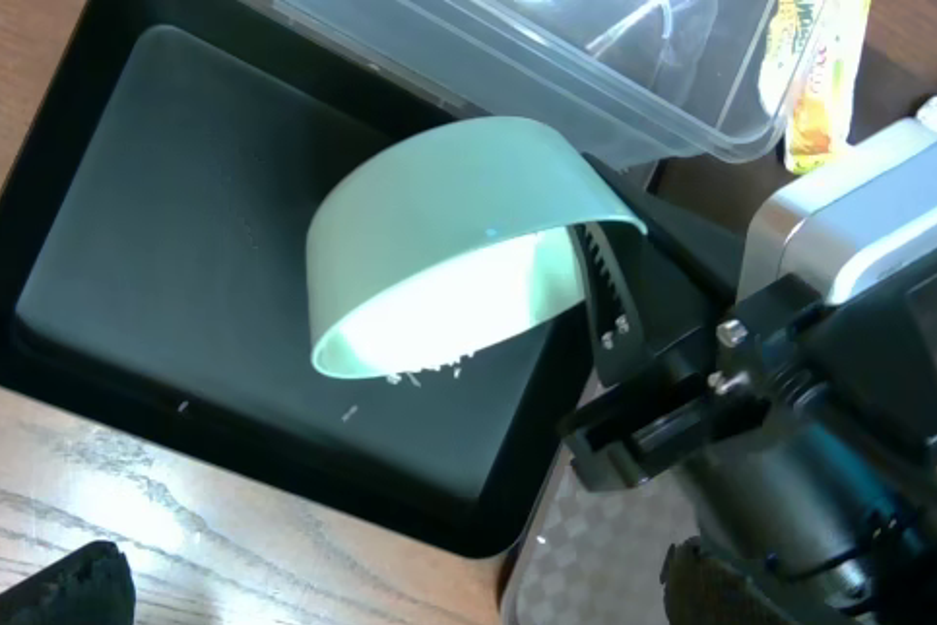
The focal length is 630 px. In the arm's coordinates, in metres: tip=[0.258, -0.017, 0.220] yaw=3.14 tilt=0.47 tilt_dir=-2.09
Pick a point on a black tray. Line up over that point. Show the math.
Black tray: at (129, 307)
Going straight down, the gripper lands at: (281, 393)
Gap right in the image ≈ -0.072 m
Gap up in the image ≈ 0.042 m
Image right, in the arm's axes = (cos(yaw), sin(yaw)) = (cos(3.14), sin(3.14)) = (-1.000, 0.002)
Image up, in the arm's axes = (-sin(yaw), cos(yaw)) = (-0.002, -1.000)
Move = gap right × image right + gap up × image up = -0.072 × (-1.000, 0.002) + 0.042 × (-0.002, -1.000) = (0.072, -0.042) m
New position = tip + move = (0.258, -0.017) + (0.072, -0.042) = (0.330, -0.059) m
Distance to move = √(0.072² + (-0.042)²) = 0.083 m
Lined up already (within 0.02 m)? 0.083 ≥ 0.02, so no
